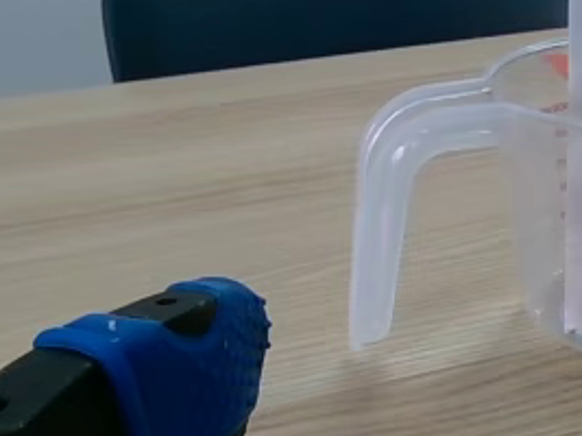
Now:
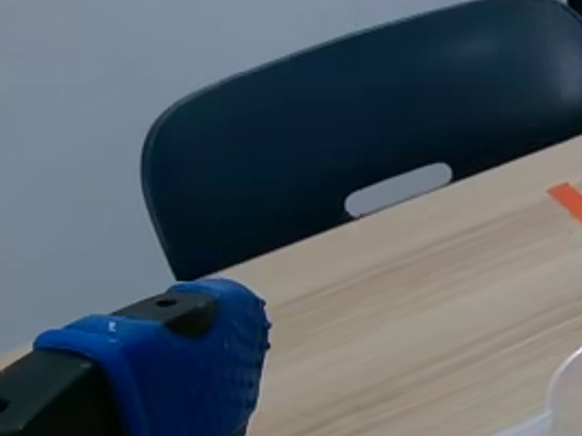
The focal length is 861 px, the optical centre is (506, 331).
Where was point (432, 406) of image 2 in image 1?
hidden
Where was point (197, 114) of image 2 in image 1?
out of view
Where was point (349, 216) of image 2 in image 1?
hidden
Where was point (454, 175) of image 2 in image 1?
hidden
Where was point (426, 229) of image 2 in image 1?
[396, 68]
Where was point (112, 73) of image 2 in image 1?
out of view
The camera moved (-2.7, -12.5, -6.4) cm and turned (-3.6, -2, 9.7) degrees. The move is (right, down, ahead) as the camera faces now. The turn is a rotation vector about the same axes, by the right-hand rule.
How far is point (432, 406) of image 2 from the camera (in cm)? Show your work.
Same point in image 1: hidden, so can't triangulate
Depth by eye ~ 47.3 cm
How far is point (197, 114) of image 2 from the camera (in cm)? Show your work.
Same point in image 1: out of view, so can't triangulate
Depth by eye ~ 74.0 cm
